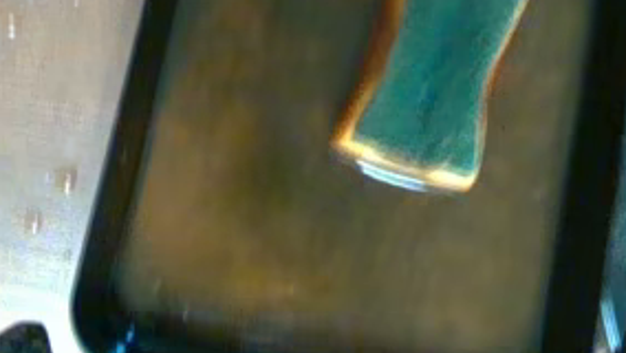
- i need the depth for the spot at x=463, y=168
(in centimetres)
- 27.0cm
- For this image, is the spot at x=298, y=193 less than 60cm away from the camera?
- yes
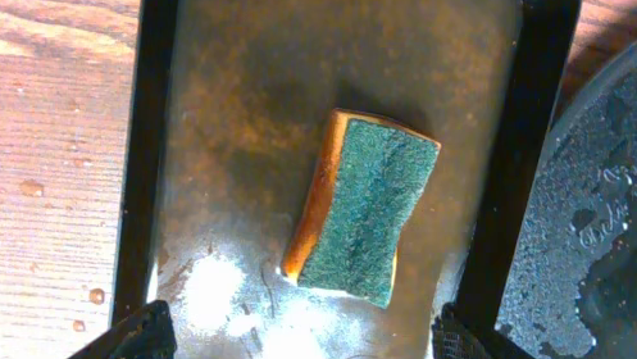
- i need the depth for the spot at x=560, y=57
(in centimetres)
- 19.1cm
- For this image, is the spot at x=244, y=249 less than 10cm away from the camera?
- no
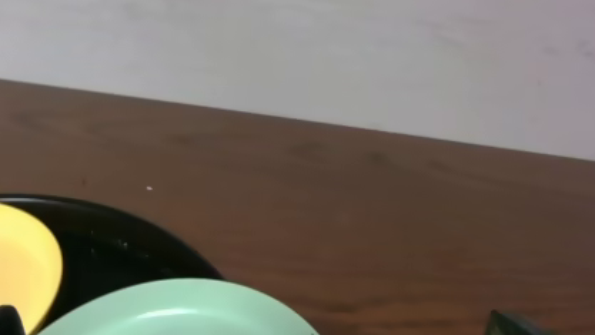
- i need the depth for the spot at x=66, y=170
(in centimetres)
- 42.9cm
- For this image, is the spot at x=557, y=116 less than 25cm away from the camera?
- no
